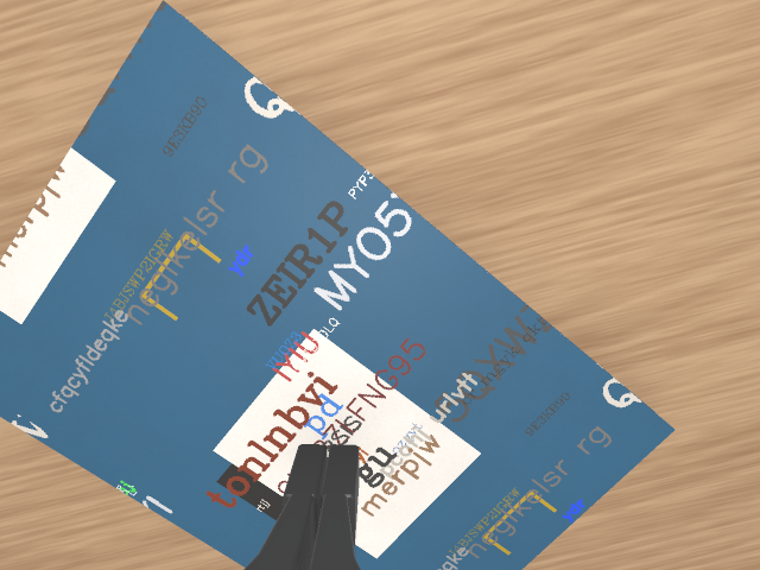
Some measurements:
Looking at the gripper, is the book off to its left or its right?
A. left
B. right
A. left
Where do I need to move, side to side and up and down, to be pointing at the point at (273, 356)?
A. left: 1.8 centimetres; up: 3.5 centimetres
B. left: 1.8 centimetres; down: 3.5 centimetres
A. left: 1.8 centimetres; up: 3.5 centimetres
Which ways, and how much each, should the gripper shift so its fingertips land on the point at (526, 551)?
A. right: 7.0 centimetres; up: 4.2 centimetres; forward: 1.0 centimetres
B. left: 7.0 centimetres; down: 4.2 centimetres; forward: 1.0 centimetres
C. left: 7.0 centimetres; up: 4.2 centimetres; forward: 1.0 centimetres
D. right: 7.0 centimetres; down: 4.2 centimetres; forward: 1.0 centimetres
D. right: 7.0 centimetres; down: 4.2 centimetres; forward: 1.0 centimetres
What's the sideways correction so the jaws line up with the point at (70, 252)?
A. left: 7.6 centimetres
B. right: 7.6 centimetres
A. left: 7.6 centimetres
